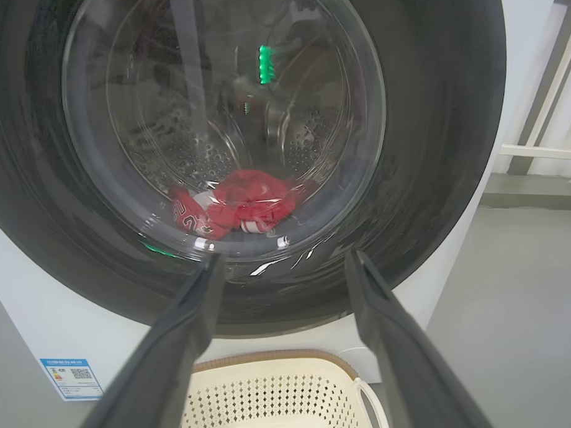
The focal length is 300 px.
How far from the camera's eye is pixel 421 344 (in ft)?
0.216

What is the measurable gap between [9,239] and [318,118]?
0.368 m

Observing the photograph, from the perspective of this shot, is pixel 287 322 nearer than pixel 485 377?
Yes

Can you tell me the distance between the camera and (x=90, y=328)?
404 mm

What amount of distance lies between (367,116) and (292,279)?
20.2cm

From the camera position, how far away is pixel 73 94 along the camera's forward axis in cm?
28.8

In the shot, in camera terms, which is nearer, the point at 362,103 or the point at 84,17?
the point at 84,17

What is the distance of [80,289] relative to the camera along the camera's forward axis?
335 millimetres

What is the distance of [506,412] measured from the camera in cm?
51.9

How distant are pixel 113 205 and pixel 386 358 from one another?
34.7cm

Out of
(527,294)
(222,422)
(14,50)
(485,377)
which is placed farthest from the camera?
(527,294)

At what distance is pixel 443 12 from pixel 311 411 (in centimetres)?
56.0

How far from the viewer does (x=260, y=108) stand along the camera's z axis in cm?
35.8

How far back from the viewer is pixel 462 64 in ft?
0.813

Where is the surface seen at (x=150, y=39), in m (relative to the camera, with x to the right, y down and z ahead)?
(-0.128, -0.166, 0.296)

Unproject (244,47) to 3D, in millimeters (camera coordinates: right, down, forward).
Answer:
(-40, -164, 306)

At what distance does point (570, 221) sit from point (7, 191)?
1784mm

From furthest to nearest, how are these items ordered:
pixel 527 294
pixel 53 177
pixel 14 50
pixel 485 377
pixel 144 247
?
pixel 527 294 → pixel 485 377 → pixel 144 247 → pixel 53 177 → pixel 14 50

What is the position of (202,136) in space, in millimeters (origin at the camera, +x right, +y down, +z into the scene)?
(-101, -95, 381)

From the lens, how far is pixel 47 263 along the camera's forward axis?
12.47 inches

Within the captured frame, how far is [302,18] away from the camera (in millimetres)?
282

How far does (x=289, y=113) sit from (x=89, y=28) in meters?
0.201

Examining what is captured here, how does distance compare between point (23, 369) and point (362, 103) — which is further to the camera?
point (23, 369)
